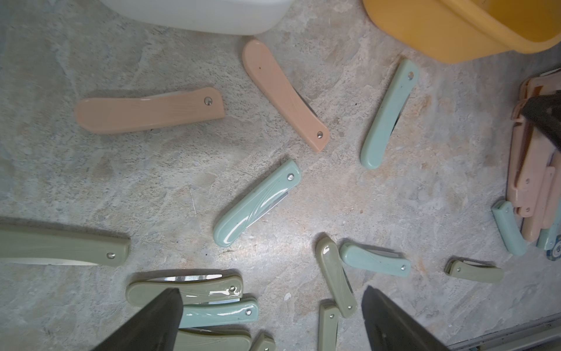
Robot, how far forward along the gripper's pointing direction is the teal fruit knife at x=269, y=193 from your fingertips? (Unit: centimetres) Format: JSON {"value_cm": 9.0}
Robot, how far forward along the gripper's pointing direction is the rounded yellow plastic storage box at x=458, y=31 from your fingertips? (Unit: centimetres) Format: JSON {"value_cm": 10.8}
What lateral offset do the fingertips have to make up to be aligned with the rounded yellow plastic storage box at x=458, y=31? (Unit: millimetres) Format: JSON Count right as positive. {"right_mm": 131}
